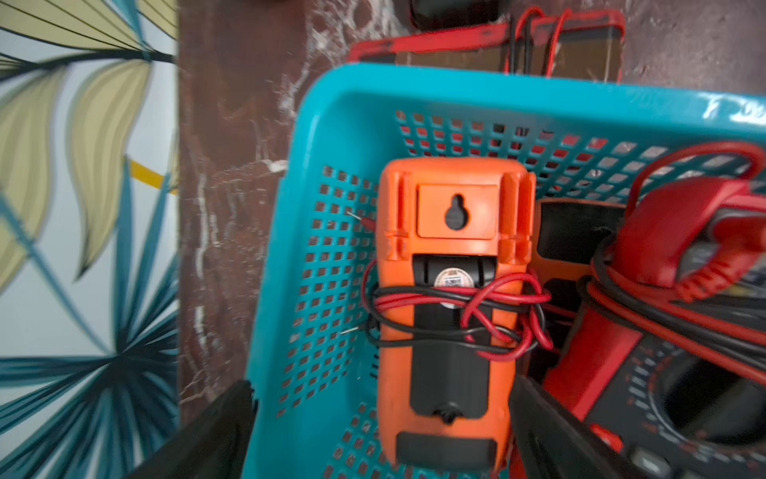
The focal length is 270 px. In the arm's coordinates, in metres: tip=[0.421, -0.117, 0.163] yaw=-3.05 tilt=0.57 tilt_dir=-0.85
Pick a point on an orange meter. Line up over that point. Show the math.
Orange meter: pixel (456, 206)
Spot straight below the gripper: (416, 338)
Offset right in the image ≈ 0.019 m
Offset up in the image ≈ 0.065 m
Image right, in the arm's axes = (cos(yaw), sin(yaw)) = (cos(-3.05), sin(-3.05)) = (-0.996, -0.091)
Image up, in the arm's axes = (-sin(yaw), cos(yaw)) = (0.091, -0.996)
Move = offset right * image right + offset up * image up = 0.019 * (-0.996, -0.091) + 0.065 * (0.091, -0.996) = (-0.013, -0.066) m
New position = tip + move = (0.421, -0.117) + (-0.013, -0.066) = (0.408, -0.183) m
Length of the move = sqrt((-0.013)^2 + (-0.066)^2) = 0.067 m
Already lined up (within 0.02 m)? 0.067 >= 0.02, so no
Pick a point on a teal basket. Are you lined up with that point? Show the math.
Teal basket: pixel (583, 132)
Spot straight below the gripper: (416, 338)
Offset right in the image ≈ 0.074 m
Offset up in the image ≈ 0.092 m
Image right, in the arm's axes = (cos(yaw), sin(yaw)) = (cos(-3.05), sin(-3.05)) = (-0.996, -0.091)
Image up, in the arm's axes = (-sin(yaw), cos(yaw)) = (0.091, -0.996)
Move = offset right * image right + offset up * image up = 0.074 * (-0.996, -0.091) + 0.092 * (0.091, -0.996) = (-0.065, -0.098) m
New position = tip + move = (0.421, -0.117) + (-0.065, -0.098) = (0.356, -0.215) m
Length of the move = sqrt((-0.065)^2 + (-0.098)^2) = 0.118 m
Lined up (within 0.02 m)? 0.118 >= 0.02, so no
